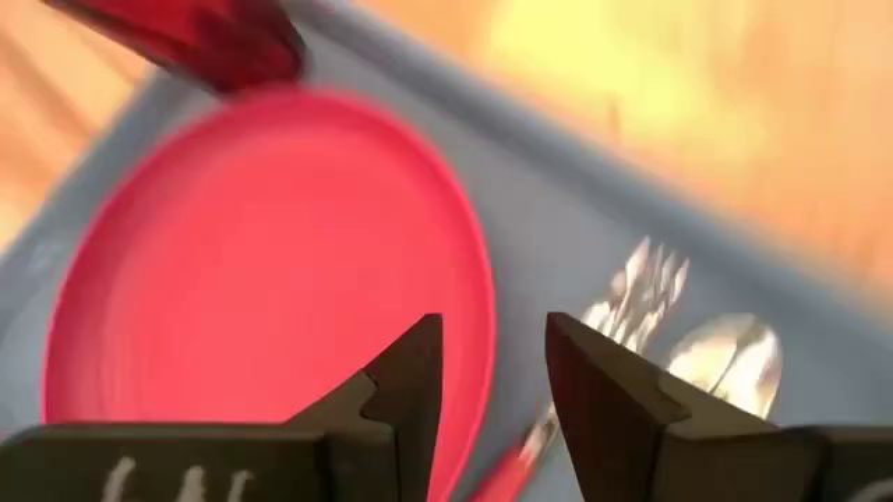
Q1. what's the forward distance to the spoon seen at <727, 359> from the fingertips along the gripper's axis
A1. around 4.7 cm

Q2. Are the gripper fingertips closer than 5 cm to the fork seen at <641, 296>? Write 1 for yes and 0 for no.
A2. 0

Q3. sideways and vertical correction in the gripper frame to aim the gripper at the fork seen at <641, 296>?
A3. right: 6.8 cm; down: 2.4 cm

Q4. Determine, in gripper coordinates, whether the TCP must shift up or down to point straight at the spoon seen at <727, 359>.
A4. down

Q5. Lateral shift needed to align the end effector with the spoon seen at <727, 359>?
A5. right: 9.4 cm

